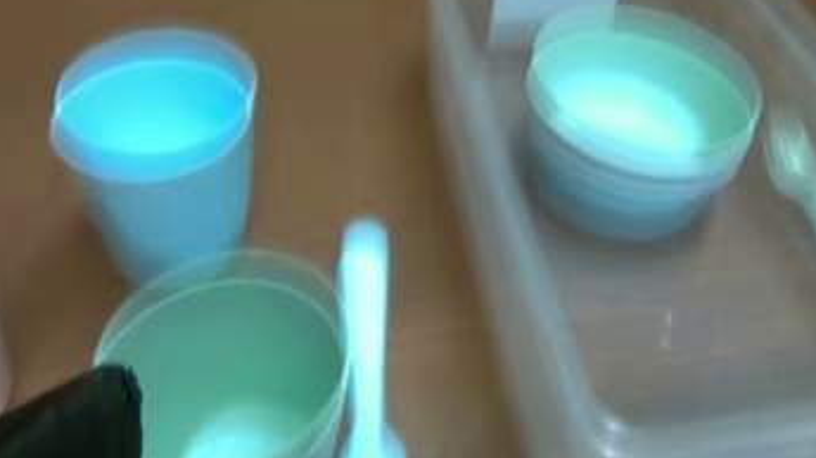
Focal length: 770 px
How far does the container seen at <705, 390> lie from the point of view of this shot?
about 341 mm
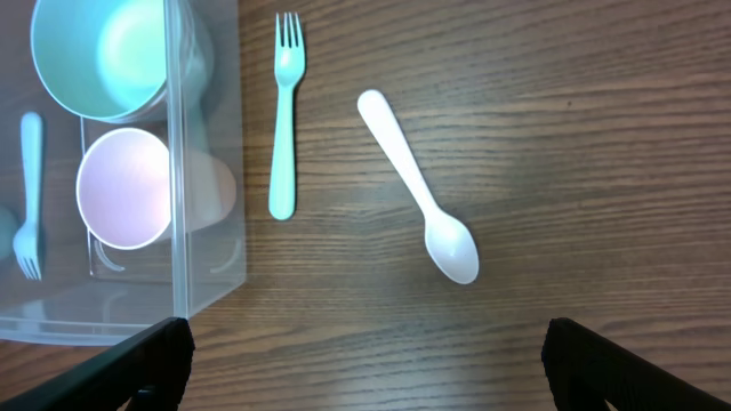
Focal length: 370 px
How far does the white spoon seen at <448, 239> lie from the point of view of this shot?
about 268 mm
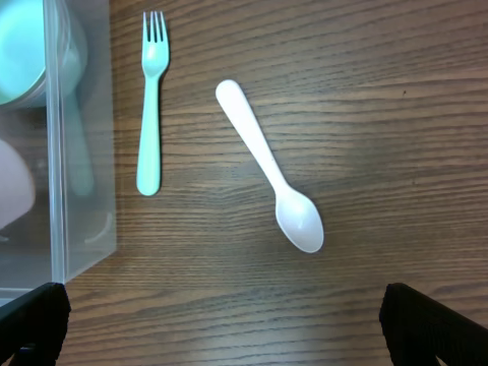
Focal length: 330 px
How far does the container seen at <58, 239> lie from the point of view of this shot?
about 215 mm
